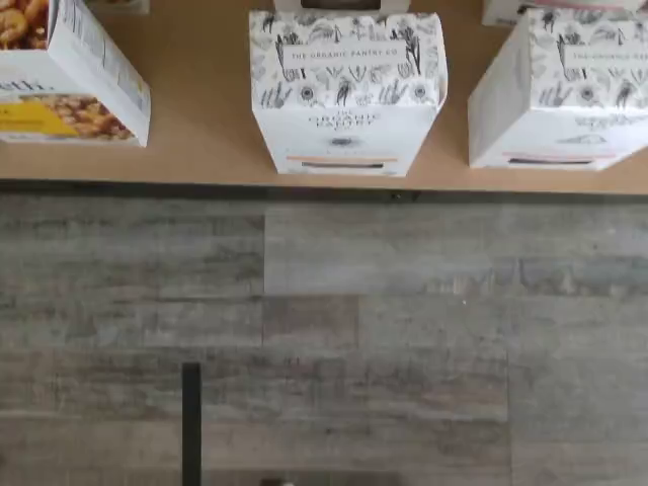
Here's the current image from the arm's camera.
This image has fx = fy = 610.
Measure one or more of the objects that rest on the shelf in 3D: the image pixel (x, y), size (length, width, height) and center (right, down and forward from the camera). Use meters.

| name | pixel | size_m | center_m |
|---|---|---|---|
| white patterned box | [332, 93] | [0.122, 0.067, 0.192] | [0.016, -0.101, 0.475] |

